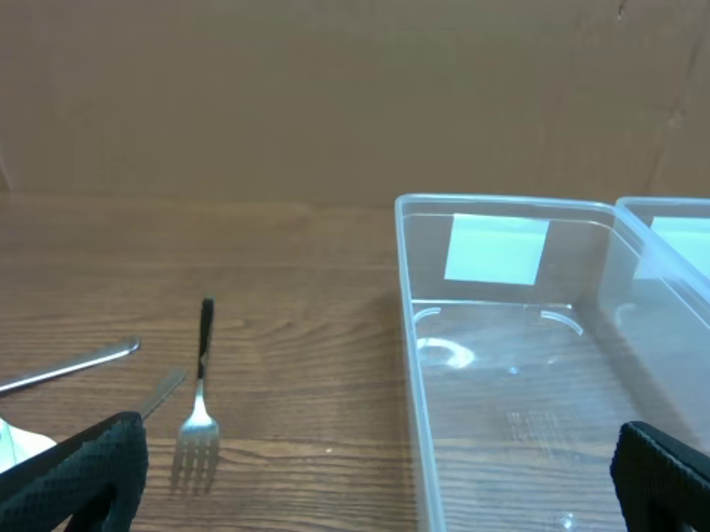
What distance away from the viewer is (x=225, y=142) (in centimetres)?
58.2

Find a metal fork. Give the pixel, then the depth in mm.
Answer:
[198, 399], 326 mm

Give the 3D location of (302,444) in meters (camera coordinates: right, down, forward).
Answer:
(-0.032, 0.109, 0.297)

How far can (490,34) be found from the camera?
51.4 cm

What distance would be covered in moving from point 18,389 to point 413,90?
0.459 m

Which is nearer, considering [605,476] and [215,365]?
[605,476]

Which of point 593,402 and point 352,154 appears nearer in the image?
point 593,402

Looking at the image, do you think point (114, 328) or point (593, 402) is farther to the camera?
point (114, 328)

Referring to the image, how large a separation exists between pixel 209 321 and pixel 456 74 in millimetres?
375

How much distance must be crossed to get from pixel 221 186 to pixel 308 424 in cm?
38.6

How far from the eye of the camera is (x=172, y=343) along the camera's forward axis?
37.6 cm

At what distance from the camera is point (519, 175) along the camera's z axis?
59.4cm

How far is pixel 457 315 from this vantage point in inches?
16.24

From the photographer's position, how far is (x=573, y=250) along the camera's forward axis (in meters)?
0.401

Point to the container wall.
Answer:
(411, 355)

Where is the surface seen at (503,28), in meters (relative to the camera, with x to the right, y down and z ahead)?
(0.161, -0.257, 0.510)

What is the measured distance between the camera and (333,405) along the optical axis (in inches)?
12.75

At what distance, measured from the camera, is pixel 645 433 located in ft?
0.272

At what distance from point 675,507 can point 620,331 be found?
0.348m
